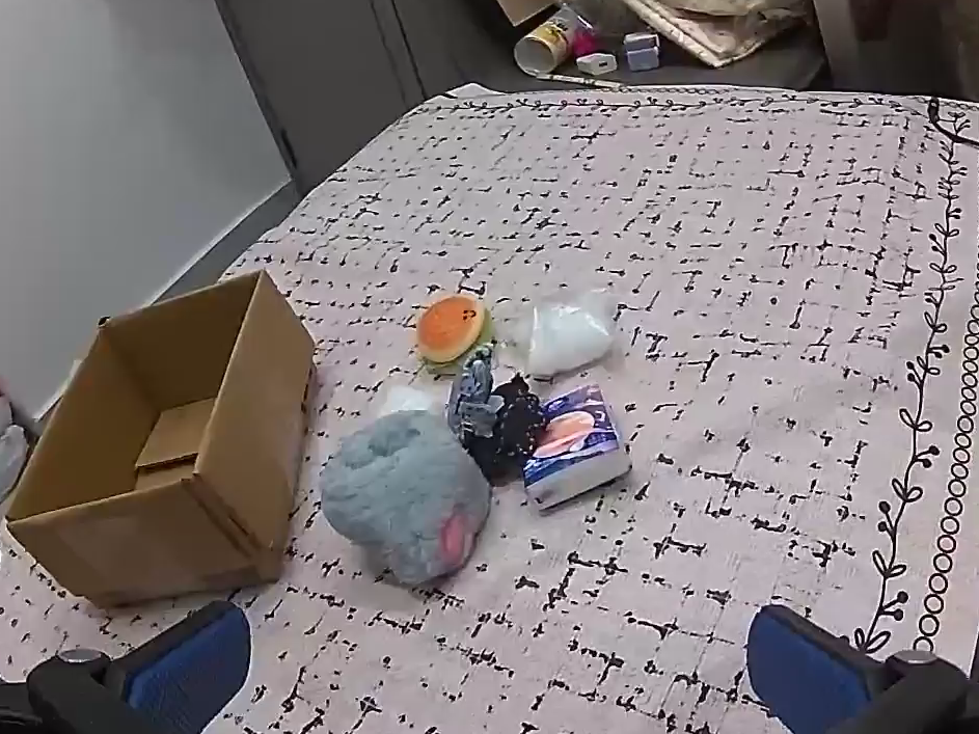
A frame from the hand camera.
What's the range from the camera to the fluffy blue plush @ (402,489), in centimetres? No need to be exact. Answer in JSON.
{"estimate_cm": 37}
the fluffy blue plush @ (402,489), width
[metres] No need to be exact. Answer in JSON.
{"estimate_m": 0.07}
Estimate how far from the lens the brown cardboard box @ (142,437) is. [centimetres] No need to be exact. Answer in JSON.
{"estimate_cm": 57}
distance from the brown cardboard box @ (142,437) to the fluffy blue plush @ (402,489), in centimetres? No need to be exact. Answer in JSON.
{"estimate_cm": 30}
